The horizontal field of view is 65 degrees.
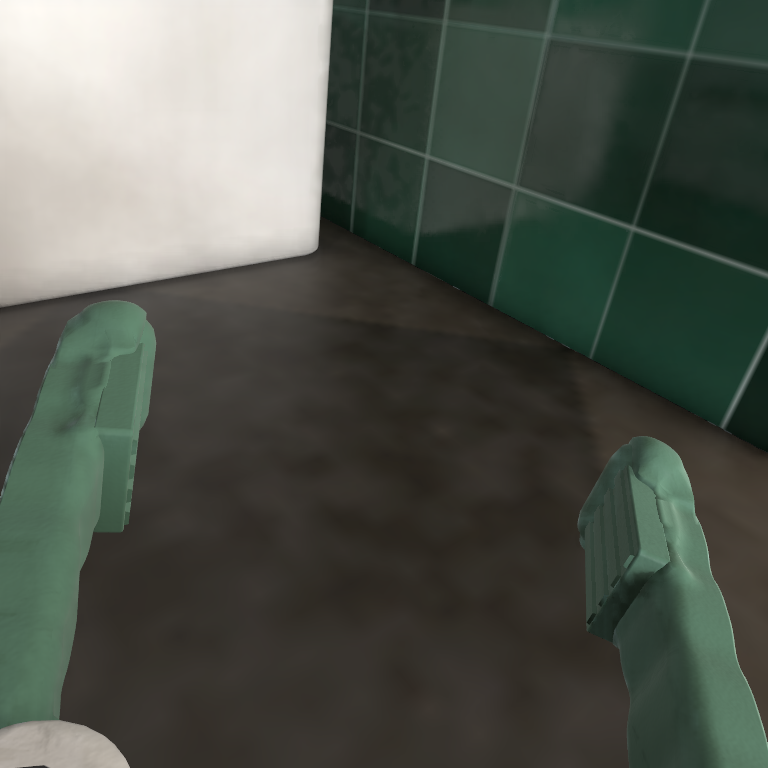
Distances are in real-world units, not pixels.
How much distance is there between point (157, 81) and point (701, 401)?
633 mm

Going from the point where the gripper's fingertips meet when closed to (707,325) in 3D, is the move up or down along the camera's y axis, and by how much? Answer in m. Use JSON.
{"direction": "up", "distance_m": 0.063}

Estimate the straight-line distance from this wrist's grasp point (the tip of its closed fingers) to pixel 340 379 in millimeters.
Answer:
446

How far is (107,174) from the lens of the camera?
62.9cm

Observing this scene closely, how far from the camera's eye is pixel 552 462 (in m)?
0.502

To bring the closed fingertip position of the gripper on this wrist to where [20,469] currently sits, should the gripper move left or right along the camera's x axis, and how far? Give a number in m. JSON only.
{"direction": "left", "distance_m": 0.049}

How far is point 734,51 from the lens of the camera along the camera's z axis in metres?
0.480

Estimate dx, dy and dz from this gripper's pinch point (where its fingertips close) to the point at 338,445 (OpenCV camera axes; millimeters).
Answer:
(-37, 41, 358)

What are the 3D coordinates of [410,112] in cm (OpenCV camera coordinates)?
(3.4, -35.2, 77.6)

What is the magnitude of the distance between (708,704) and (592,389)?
559 millimetres

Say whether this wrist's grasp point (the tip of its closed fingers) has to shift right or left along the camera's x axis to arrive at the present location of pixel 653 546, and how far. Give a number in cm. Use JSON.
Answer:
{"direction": "right", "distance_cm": 4.7}

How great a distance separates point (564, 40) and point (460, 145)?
169 millimetres

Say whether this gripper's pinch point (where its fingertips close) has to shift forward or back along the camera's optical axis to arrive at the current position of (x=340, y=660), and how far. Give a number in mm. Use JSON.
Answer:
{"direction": "forward", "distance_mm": 198}

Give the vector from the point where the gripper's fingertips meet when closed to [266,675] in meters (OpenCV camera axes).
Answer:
(-0.063, 0.147, 0.186)

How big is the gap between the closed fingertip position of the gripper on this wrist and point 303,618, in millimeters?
257

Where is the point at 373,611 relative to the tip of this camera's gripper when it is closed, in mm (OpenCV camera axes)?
(-6, 128, 226)

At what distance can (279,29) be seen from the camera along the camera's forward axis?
0.667 meters

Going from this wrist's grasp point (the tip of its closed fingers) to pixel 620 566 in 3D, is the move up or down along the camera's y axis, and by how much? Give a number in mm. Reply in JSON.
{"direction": "down", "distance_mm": 24}

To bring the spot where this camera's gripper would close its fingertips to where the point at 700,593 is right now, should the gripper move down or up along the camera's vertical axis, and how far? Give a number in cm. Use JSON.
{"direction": "down", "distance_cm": 2.5}

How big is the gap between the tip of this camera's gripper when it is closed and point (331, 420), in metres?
0.389
